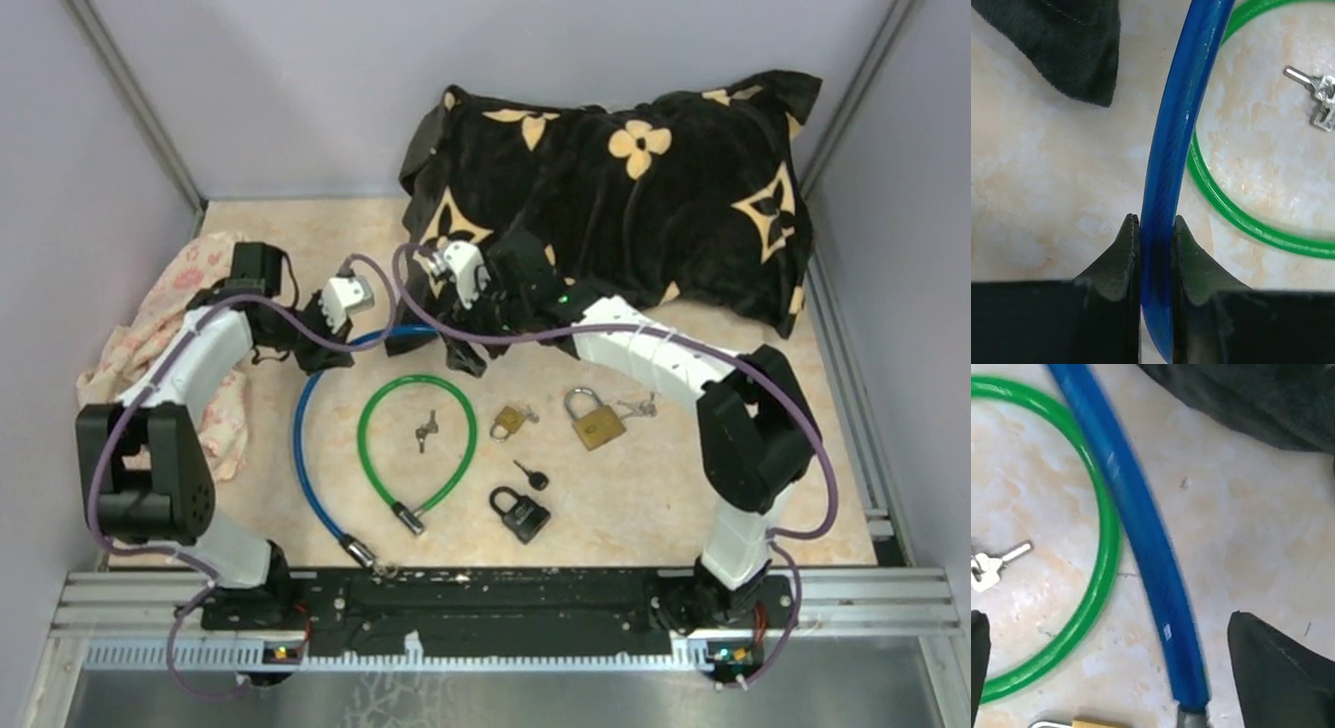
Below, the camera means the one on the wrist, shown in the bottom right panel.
The distance from the camera to the spot at (1056, 487) is 27.7 cm.
The photo places the spot at (1297, 463) at a depth of 27.3 cm.
The depth at the spot at (1270, 552) is 27.2 cm.
Ranking the spot at (1324, 638) and the spot at (1249, 640) by depth, the farther comes out as the spot at (1324, 638).
The range from the camera to the spot at (1059, 609) is 27.4 cm.
The spot at (1297, 463) lies at a distance from the spot at (1249, 640) of about 16.7 cm.
The spot at (1307, 569) is at a depth of 27.1 cm.
